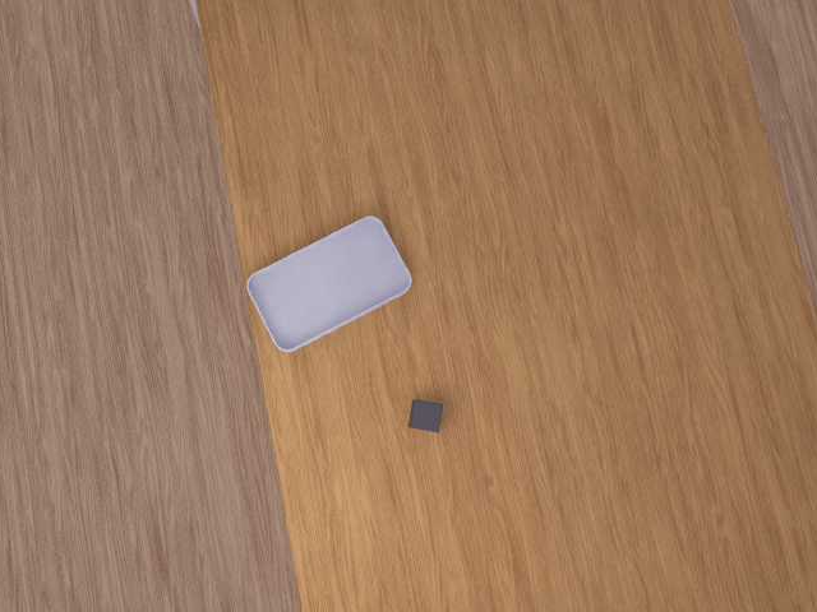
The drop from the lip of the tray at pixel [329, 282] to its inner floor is 2.0 centimeters.
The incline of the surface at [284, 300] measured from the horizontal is 0°.
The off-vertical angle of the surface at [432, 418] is 90°.
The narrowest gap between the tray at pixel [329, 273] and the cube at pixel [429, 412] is 13.7 centimeters.
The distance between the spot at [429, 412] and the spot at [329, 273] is 24.1 centimeters.
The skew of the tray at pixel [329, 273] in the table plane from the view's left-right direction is 28°.
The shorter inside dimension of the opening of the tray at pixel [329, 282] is 11.7 centimeters.
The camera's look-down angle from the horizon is 80°.
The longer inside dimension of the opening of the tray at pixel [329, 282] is 20.9 centimeters.
